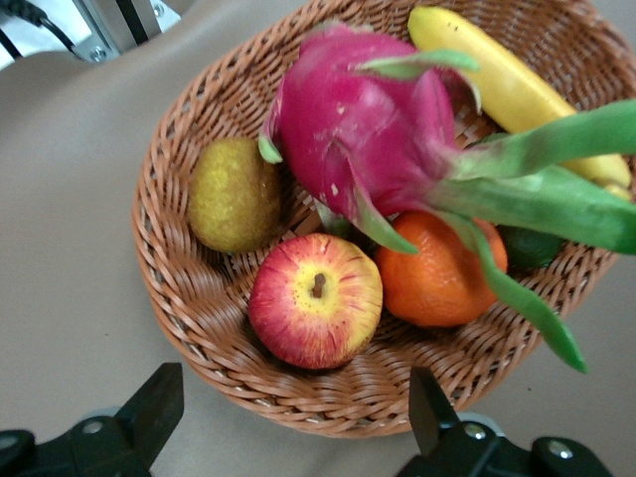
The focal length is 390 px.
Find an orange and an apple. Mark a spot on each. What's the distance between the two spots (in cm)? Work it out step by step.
Orange: pixel (435, 287), depth ≈ 19.6 cm
Apple: pixel (314, 307), depth ≈ 19.0 cm
Offset across the image ≈ 6.2 cm
Depth offset = 19.6 - 19.0 = 0.6 cm
Distance = sqrt(offset across the image^2 + depth offset^2) = sqrt(6.2^2 + 0.6^2) = 6.2 cm
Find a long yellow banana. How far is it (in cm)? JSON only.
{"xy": [518, 98], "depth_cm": 26.1}
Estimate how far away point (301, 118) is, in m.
0.197
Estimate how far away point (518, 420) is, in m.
0.253
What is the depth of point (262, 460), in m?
0.235
